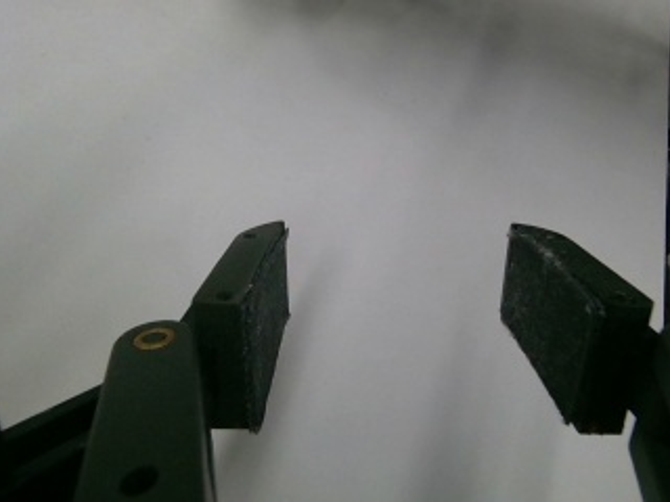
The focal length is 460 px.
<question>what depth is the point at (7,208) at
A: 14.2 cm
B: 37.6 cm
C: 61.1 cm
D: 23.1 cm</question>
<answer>A</answer>
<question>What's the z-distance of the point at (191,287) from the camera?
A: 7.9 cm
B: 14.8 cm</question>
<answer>B</answer>
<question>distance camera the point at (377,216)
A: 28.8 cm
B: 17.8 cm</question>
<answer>B</answer>
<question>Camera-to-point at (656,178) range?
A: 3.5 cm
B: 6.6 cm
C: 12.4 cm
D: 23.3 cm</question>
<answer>D</answer>
